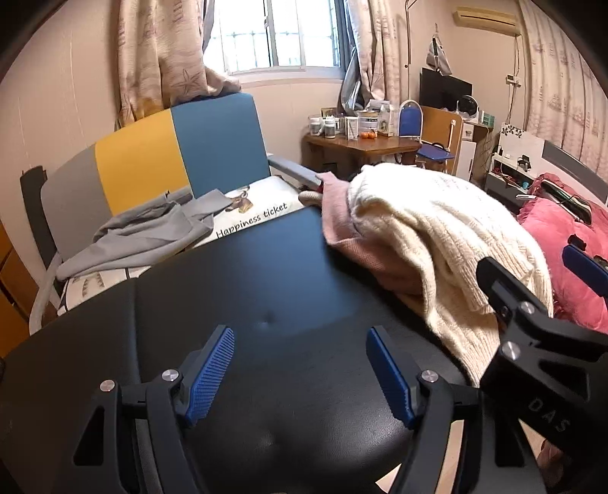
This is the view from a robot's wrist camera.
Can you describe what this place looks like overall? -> It's a lived-in room with a black padded surface in front, where some pink and cream fabric is piled up. Behind it is a striped chair with a grey garment on it, and farther back are a cluttered wooden table, a window with patterned curtains and an air conditioner. Black gripper parts with blue pads show along the bottom and right edges.
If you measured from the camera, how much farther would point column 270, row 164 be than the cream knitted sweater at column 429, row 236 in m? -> 0.754 metres
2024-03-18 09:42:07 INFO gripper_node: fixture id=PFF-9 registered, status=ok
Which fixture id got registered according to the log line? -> PFF-9
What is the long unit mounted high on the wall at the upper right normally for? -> Cooling the room's air
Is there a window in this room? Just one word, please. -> Yes
